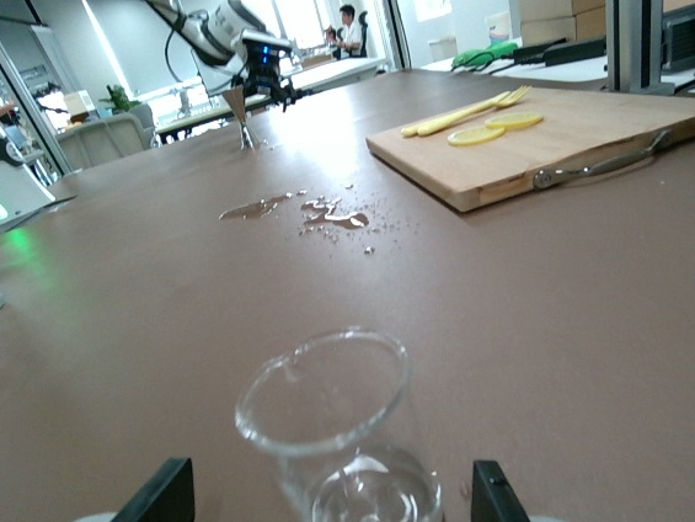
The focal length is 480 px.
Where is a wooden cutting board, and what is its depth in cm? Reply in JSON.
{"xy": [588, 128], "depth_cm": 41.3}
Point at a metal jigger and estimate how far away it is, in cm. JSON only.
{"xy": [235, 97], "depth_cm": 90.0}
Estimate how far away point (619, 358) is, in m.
0.191
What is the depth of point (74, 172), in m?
1.503
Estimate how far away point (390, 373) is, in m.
0.221
